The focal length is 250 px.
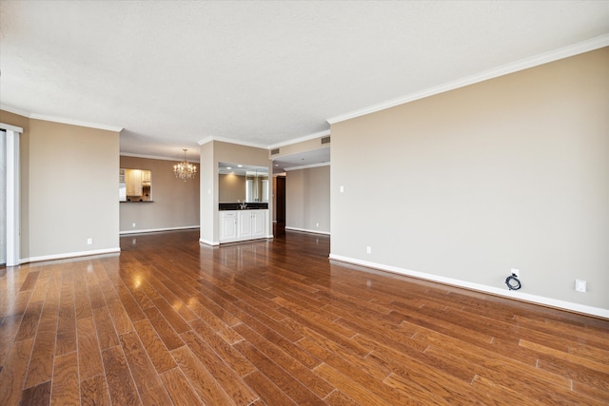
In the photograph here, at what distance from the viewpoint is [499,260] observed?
2982mm

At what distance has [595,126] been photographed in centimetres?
246

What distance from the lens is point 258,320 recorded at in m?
2.37

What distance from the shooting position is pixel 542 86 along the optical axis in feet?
8.91

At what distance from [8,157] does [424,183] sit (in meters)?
6.81

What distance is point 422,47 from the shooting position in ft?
8.29

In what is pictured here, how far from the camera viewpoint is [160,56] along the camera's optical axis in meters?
2.67

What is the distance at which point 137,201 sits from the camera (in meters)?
8.31

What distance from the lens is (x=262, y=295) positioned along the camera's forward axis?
9.91ft

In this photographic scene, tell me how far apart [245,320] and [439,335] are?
68.8 inches

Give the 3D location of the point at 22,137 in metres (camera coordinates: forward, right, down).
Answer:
(4.39, -5.00, -1.16)

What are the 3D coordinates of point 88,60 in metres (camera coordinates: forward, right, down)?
(2.75, -2.40, -1.58)

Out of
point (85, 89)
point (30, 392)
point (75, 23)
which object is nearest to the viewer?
point (30, 392)

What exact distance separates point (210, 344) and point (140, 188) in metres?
8.36

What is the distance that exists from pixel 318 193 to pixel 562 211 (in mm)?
6394

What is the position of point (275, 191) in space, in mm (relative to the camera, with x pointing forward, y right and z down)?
(11312, -1326, -522)

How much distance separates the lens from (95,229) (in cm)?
512

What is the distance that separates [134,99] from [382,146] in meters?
3.96

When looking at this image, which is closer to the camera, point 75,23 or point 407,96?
point 75,23

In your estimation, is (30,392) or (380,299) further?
(380,299)

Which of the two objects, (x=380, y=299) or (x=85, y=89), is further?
(x=85, y=89)

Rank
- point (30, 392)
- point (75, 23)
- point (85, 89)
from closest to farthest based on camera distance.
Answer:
1. point (30, 392)
2. point (75, 23)
3. point (85, 89)

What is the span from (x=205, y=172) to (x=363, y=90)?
4.67 meters
